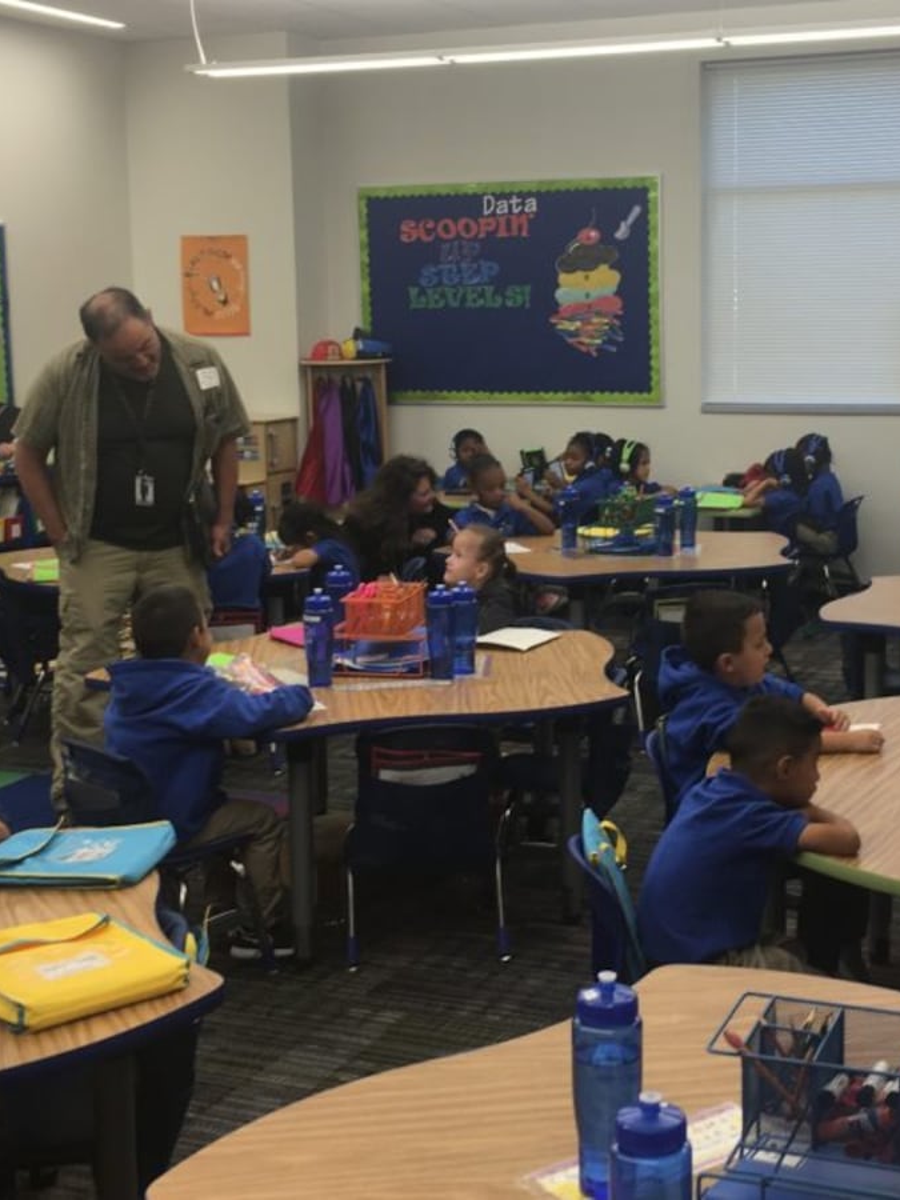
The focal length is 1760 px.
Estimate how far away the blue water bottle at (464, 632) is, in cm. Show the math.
Endpoints: (464, 586), (464, 678)
Real size ≈ 24.7 cm
Size in the image = 678 − 586 = 92 px
Depth = focal length × real size / size in the image = 1760 × 24.7 / 92 = 472.5 cm
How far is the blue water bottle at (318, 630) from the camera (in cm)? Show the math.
Endpoints: (320, 586), (320, 688)
Real size ≈ 26.9 cm
Size in the image = 688 − 586 = 102 px
Depth = focal length × real size / size in the image = 1760 × 26.9 / 102 = 464.2 cm
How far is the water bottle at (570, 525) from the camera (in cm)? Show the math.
Endpoints: (569, 486), (568, 556)
Real size ≈ 28.1 cm
Size in the image = √((569 − 568)² + (556 − 486)²) = 70 px
Depth = focal length × real size / size in the image = 1760 × 28.1 / 70 = 706.5 cm
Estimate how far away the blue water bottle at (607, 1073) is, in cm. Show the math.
Endpoints: (607, 971), (607, 1199)
Real size ≈ 24.8 cm
Size in the image = 1199 − 971 = 228 px
Depth = focal length × real size / size in the image = 1760 × 24.8 / 228 = 191.4 cm
